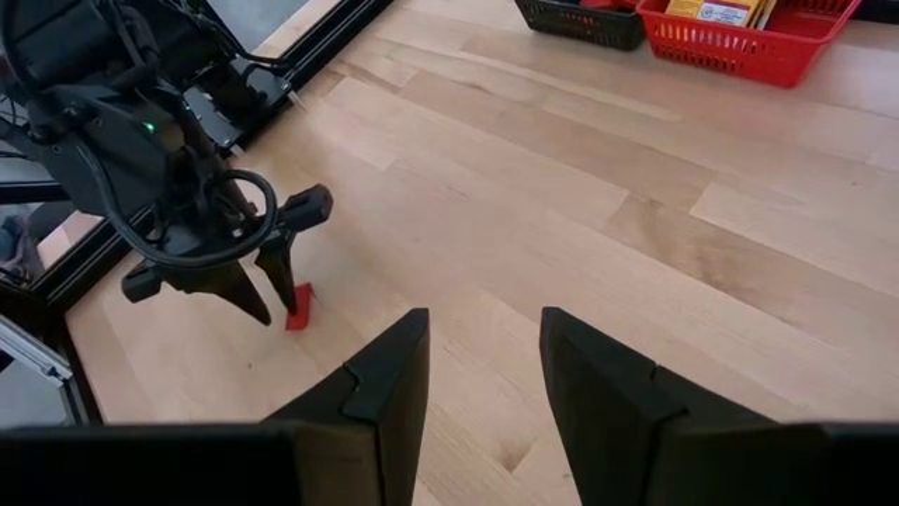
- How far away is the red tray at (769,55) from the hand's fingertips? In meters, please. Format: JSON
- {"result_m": 0.401}
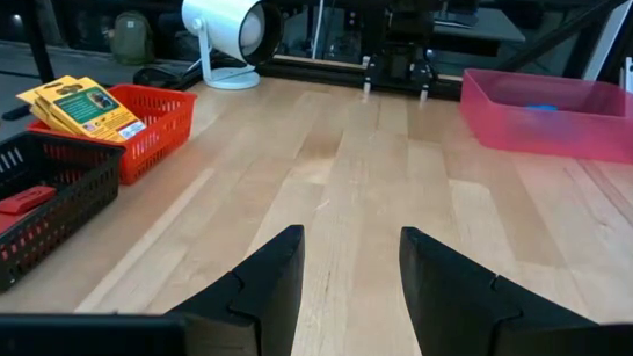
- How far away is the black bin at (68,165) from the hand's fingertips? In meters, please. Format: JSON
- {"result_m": 0.370}
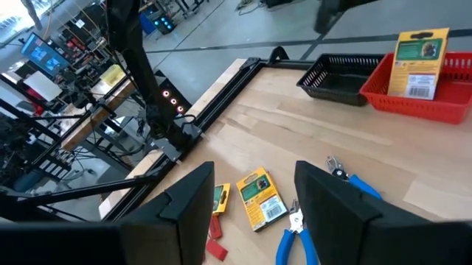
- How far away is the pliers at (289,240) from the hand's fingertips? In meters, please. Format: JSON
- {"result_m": 0.321}
